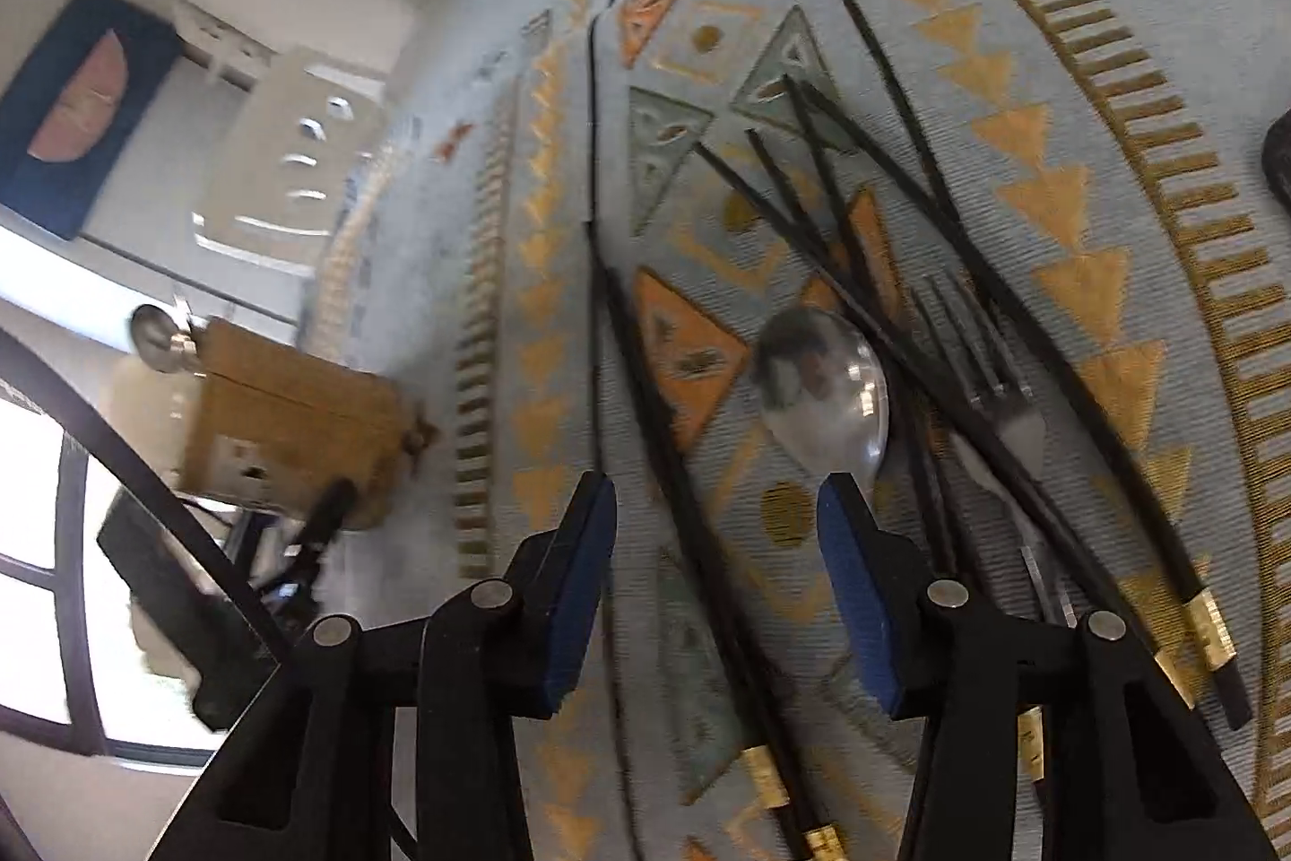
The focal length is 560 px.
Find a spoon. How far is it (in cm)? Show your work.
Position in the image: (818, 378)
Opposite edges: (798, 463), (845, 321)
Size in pixels = √((845 − 798)² + (463 − 321)²) = 150 px
Real size ≈ 4.0 cm
Distance from the camera = focal length × real size / size in pixels = 560 × 4.0 / 150 = 14.9 cm
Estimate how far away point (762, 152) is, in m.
0.188
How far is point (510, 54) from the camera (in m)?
0.358
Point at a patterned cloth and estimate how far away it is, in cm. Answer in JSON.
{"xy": [1096, 46], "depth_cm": 12.6}
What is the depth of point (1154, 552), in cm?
9.0
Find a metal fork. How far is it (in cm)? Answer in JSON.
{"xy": [987, 369], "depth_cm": 12.7}
